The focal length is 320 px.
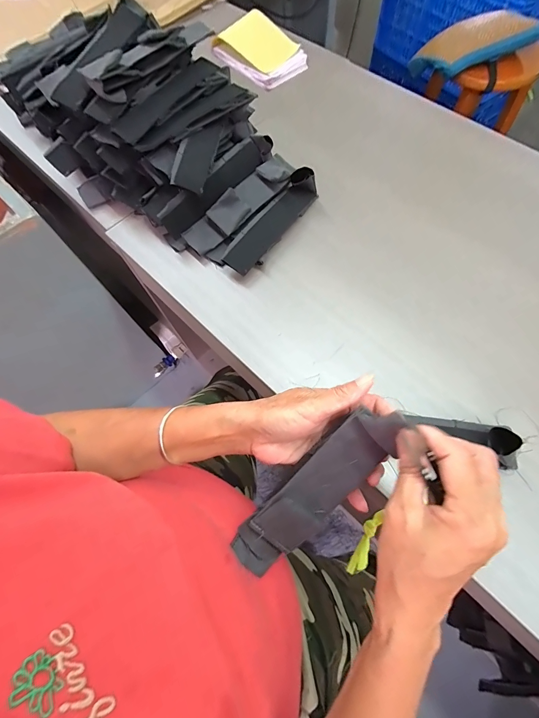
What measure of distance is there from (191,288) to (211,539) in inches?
13.00

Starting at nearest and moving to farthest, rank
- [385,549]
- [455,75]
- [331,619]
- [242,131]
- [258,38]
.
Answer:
[385,549] < [331,619] < [242,131] < [258,38] < [455,75]

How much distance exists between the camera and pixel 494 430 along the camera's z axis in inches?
13.33

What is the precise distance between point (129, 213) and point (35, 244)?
0.641ft

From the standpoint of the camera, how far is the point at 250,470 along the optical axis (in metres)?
0.479

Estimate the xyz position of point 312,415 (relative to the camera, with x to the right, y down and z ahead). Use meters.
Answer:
(0.035, 0.045, 0.256)

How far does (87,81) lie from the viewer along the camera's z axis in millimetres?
415

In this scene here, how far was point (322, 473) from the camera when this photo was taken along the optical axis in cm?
26.9

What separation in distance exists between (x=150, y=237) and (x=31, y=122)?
0.386m

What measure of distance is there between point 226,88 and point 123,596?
0.614 meters

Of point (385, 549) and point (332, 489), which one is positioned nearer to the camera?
point (385, 549)

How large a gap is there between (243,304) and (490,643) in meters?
0.863

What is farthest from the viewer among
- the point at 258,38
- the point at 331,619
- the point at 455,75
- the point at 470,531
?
the point at 455,75

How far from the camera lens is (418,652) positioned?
0.202 metres

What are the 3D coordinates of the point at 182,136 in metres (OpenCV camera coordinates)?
(-0.122, -0.312, 0.448)

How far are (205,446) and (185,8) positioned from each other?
3.398 feet

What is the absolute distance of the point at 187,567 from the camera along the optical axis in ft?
0.755

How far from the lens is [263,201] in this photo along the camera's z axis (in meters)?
0.478

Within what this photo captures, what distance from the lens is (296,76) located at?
2.085ft

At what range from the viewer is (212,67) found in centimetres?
45.9

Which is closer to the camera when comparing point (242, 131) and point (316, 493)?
point (316, 493)

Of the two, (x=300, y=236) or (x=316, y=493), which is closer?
(x=316, y=493)

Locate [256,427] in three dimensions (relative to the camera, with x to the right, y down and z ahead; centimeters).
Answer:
(-1.1, 5.8, 26.8)
